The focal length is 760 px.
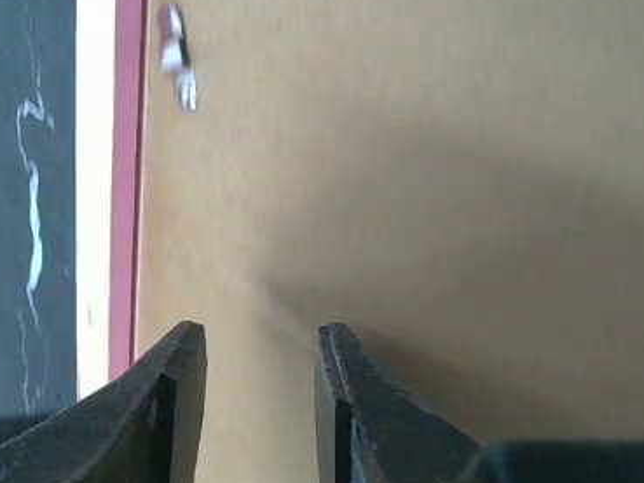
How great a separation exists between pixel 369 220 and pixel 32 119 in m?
0.141

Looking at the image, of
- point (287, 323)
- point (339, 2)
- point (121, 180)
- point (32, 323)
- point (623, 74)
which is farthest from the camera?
point (32, 323)

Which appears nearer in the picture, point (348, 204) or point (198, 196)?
point (348, 204)

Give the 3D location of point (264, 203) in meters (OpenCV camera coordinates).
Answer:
(-0.012, -0.008, 0.162)

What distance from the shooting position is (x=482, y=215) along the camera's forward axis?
127 mm

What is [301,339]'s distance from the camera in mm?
163

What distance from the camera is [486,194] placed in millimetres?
126

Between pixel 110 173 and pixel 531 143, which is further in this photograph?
pixel 110 173

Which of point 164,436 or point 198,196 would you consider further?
point 198,196

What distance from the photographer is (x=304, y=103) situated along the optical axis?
0.148 metres

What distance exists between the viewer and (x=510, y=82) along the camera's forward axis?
119 millimetres

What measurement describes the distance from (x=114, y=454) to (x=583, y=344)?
73mm

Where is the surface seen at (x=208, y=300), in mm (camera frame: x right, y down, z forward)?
(-28, 14, 182)

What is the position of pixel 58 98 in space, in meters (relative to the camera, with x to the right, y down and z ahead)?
(-0.079, -0.043, 0.222)

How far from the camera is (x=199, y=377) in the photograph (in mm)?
153

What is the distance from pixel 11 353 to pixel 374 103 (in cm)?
21.4

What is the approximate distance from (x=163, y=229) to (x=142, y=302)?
0.083 ft

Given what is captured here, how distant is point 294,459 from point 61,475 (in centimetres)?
10.8

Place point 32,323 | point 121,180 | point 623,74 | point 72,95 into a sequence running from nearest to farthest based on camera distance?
point 623,74 < point 121,180 < point 72,95 < point 32,323

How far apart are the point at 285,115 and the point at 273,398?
0.216ft

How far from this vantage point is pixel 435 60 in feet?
0.415

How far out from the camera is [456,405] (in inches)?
5.42

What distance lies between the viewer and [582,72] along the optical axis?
4.37 inches
